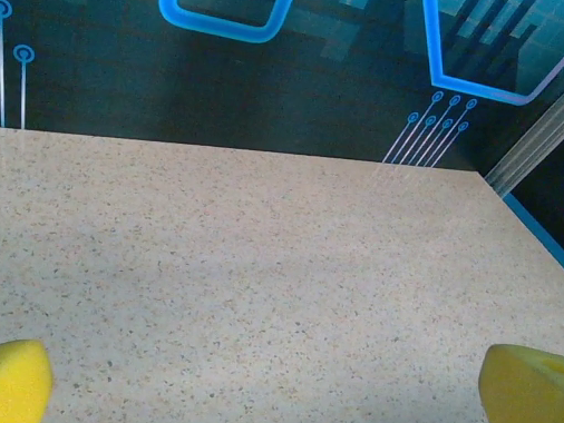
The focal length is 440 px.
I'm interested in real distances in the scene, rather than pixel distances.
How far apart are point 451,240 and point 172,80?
16.72 inches

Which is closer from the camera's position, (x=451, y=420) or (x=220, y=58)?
(x=451, y=420)

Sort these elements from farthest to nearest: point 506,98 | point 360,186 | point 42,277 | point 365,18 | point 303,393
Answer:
point 506,98 → point 360,186 → point 365,18 → point 303,393 → point 42,277

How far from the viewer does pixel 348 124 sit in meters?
0.606

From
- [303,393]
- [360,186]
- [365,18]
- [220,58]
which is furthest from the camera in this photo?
[360,186]

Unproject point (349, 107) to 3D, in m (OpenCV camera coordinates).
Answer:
(0.089, -0.139, 0.584)

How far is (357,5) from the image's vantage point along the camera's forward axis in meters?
0.475

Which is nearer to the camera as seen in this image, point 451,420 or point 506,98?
point 451,420

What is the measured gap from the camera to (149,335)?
0.339 meters

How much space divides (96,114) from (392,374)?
40.1cm

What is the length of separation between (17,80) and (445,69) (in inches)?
20.34

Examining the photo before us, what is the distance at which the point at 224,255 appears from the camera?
1.405 feet

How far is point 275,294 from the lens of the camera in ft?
1.380

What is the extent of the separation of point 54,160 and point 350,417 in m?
0.368

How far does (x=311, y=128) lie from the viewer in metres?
0.586

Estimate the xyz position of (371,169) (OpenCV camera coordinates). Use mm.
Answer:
(135, -63, 664)

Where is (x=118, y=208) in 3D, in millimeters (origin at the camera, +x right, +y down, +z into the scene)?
(-160, -3, 416)

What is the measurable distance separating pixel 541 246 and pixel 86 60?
0.700 metres

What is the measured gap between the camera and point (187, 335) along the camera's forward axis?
353 mm

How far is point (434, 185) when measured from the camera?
70.9cm

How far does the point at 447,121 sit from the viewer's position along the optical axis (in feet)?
2.226

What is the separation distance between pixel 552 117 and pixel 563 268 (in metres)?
0.250

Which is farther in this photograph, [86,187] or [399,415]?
[86,187]
